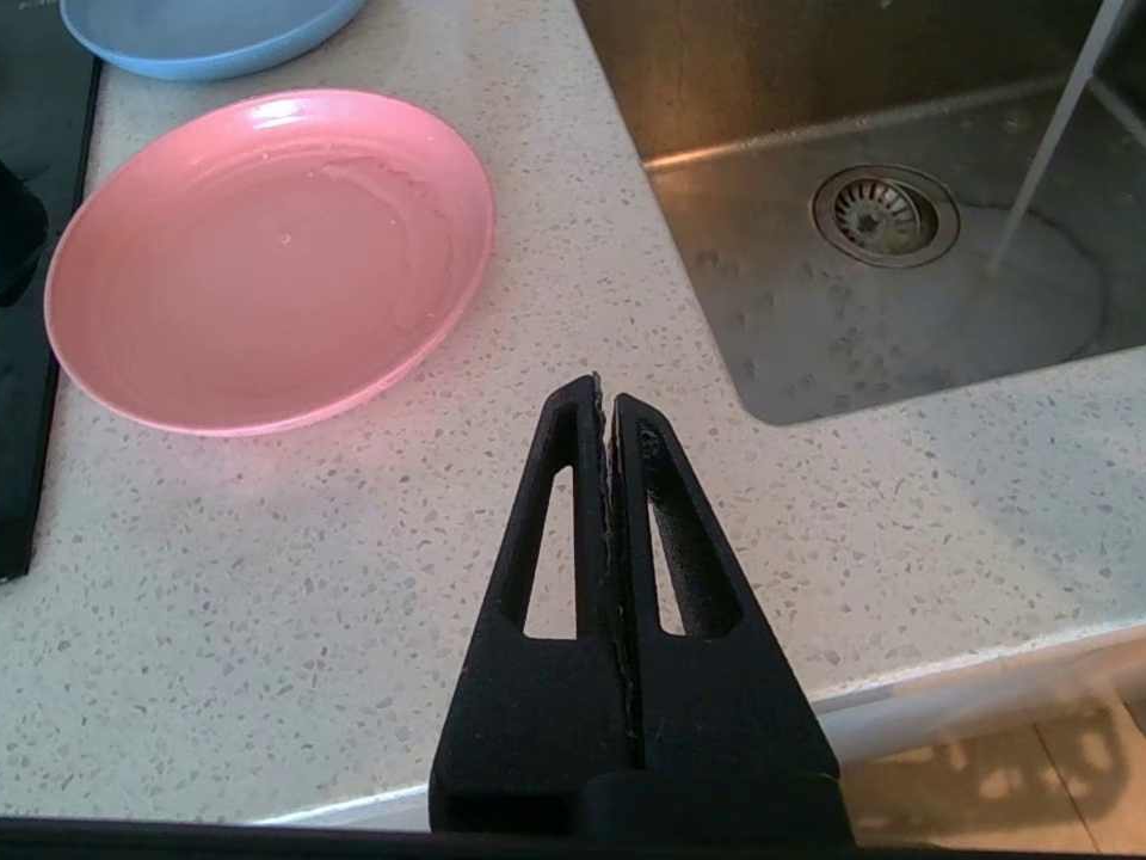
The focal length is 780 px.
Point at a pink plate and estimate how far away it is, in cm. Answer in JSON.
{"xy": [273, 252], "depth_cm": 36.7}
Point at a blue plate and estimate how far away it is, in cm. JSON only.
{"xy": [178, 40], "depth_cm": 45.9}
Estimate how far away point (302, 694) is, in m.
0.269
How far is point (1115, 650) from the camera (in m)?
0.271
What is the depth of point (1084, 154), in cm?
63.8
